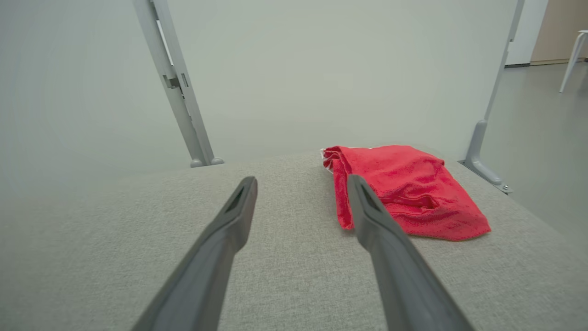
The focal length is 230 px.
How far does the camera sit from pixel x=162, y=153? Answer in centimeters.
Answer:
71 cm.
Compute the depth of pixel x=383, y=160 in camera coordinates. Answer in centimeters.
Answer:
27 cm.
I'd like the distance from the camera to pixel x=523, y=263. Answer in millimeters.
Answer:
197 mm.
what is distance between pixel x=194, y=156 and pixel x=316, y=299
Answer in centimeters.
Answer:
66 cm.
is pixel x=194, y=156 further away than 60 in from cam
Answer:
No.
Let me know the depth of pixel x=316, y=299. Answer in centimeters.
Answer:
19 cm.
